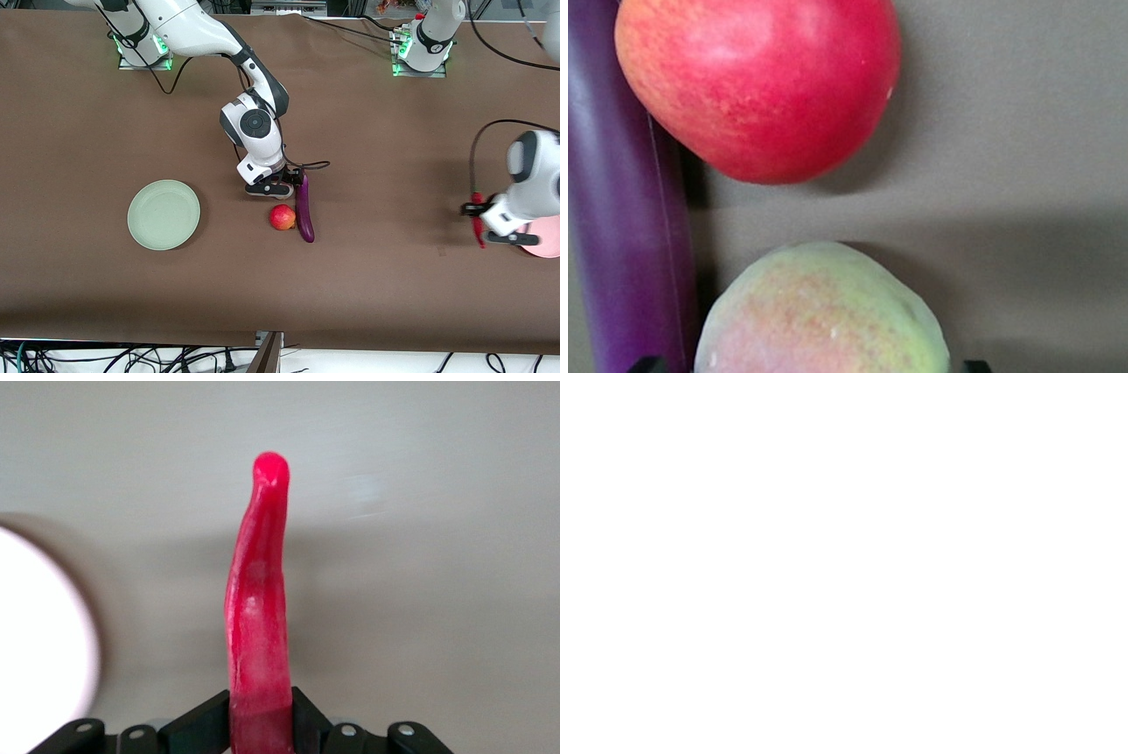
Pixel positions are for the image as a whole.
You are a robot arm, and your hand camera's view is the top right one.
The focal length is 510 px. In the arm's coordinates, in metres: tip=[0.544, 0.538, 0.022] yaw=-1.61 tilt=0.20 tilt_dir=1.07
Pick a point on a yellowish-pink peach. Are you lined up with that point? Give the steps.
Yellowish-pink peach: at (823, 361)
Spot straight below the gripper: (818, 370)
Error right in the image ≈ 0.010 m
Error up in the image ≈ 0.017 m
Image right, in the arm's axes = (cos(yaw), sin(yaw)) = (cos(-1.61), sin(-1.61)) = (-0.039, -0.999)
Image up, in the arm's axes = (-sin(yaw), cos(yaw)) = (0.999, -0.039)
Move = error right × image right + error up × image up = 0.010 × (-0.039, -0.999) + 0.017 × (0.999, -0.039) = (0.017, -0.011) m
Goal = tip + move = (0.544, 0.538) + (0.017, -0.011) = (0.561, 0.527) m
Length of the move = √(0.017² + (-0.011)²) = 0.02025 m
Lined up (within 0.02 m)? 0.02025 ≥ 0.02, so no
